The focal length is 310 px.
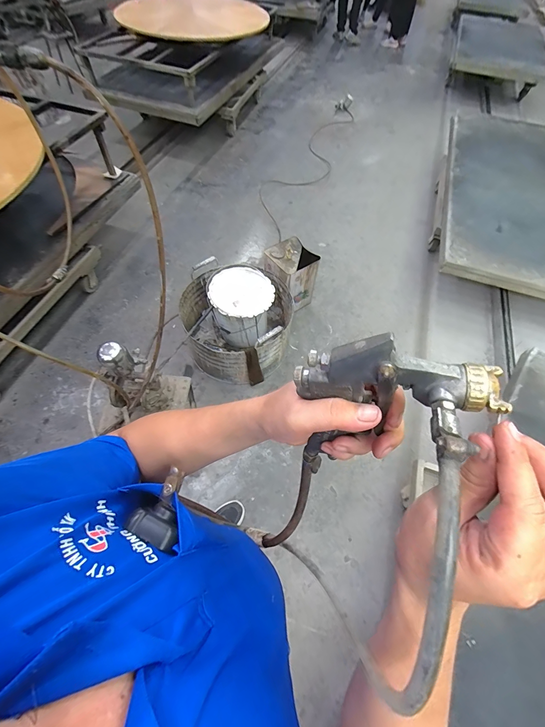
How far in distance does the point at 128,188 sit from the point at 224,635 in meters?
2.252

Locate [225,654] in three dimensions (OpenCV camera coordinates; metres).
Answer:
(-0.035, 0.219, 0.232)

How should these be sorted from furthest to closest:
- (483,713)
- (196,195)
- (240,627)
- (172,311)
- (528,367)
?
(196,195) → (172,311) → (528,367) → (483,713) → (240,627)

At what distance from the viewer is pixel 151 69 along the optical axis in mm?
2018

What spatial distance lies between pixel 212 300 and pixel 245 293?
0.512 ft

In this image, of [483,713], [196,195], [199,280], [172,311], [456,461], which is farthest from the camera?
[196,195]

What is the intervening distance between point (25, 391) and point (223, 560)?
5.704 ft

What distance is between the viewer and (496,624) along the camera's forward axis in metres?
0.823

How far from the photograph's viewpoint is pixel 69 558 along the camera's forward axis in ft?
0.688

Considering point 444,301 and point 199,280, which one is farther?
point 444,301

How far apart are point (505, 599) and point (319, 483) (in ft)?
4.373

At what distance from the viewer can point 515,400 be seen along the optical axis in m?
1.229

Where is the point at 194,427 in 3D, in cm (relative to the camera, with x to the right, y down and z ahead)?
(-8.3, 6.8, 33.0)

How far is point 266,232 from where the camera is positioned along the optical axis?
7.505 feet

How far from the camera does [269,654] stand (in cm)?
27.1

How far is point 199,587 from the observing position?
0.261 meters

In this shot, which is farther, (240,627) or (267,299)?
(267,299)

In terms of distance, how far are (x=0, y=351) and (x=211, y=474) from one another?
42.67 inches

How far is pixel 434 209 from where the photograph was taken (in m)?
2.298

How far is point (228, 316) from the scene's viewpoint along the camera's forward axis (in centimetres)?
147.9

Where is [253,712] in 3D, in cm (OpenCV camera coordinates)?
(-1.3, 23.7, 21.0)

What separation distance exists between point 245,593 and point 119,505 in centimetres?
15.4

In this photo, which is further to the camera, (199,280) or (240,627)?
(199,280)
